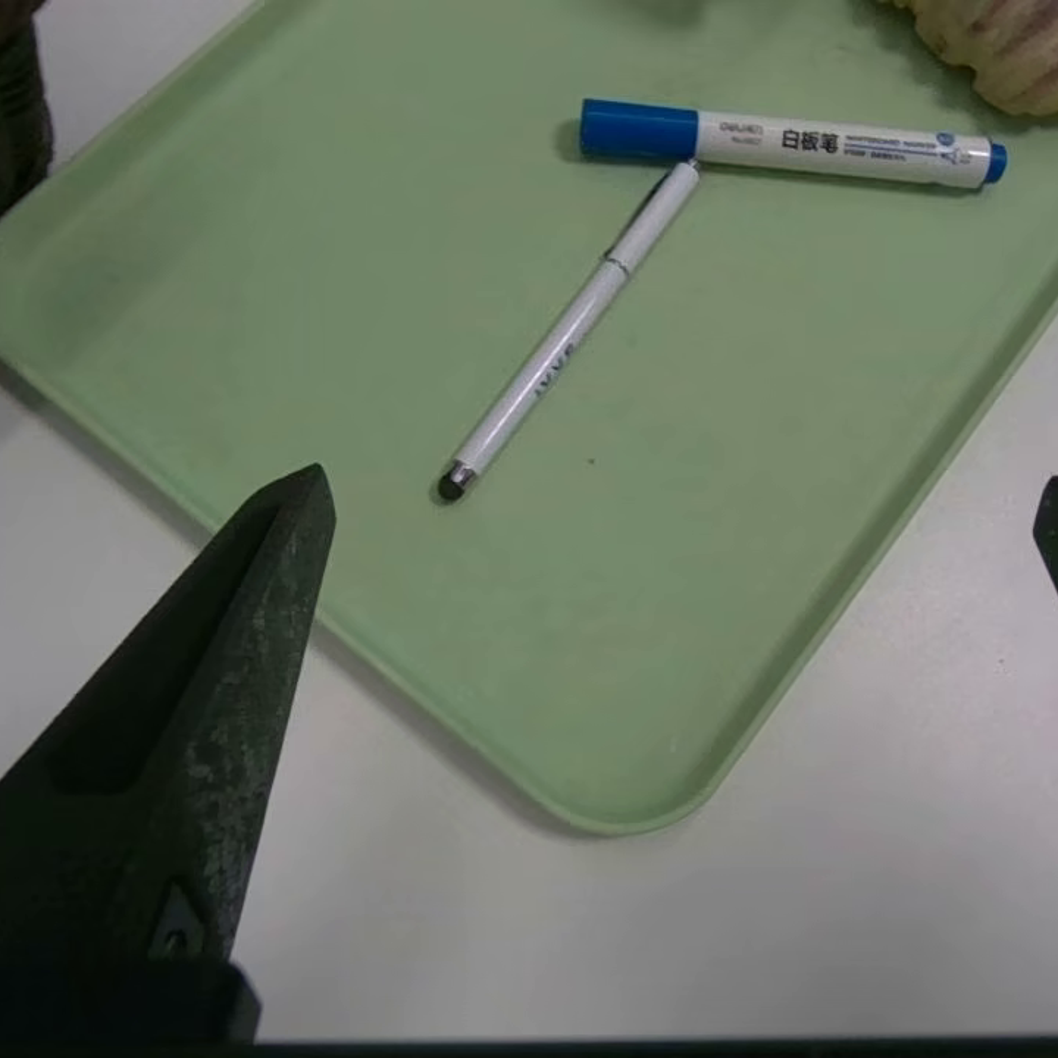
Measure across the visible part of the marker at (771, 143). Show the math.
Physical size ≈ 14.2 cm
Endpoints: (581, 126), (1007, 164)
Apparent size = √((1007 - 581)² + (164 - 126)²) = 428 px
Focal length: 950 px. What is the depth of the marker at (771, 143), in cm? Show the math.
Distance from the camera = focal length × physical size / apparent size = 950 × 14.2 / 428 = 31.5 cm
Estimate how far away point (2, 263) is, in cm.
28.1
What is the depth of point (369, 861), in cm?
25.6
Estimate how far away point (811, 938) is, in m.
0.26
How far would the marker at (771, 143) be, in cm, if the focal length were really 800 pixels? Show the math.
Distance from the camera = focal length × physical size / apparent size = 800 × 14.2 / 428 = 26.5 cm
